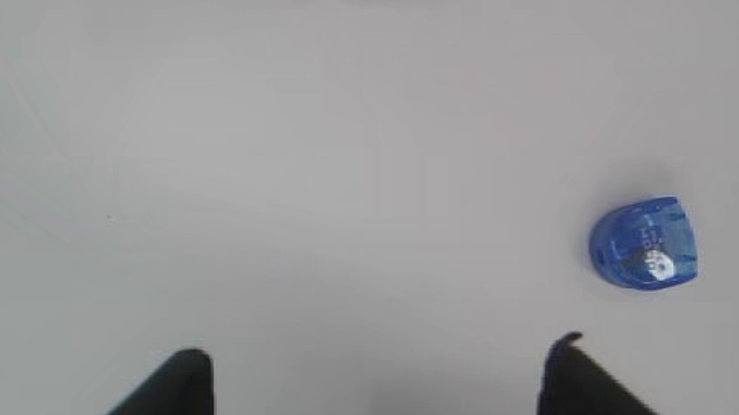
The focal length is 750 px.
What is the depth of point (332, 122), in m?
0.320
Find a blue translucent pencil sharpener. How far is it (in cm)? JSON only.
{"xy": [643, 244], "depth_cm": 30.6}
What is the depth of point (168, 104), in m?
0.315
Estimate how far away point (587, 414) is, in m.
0.096
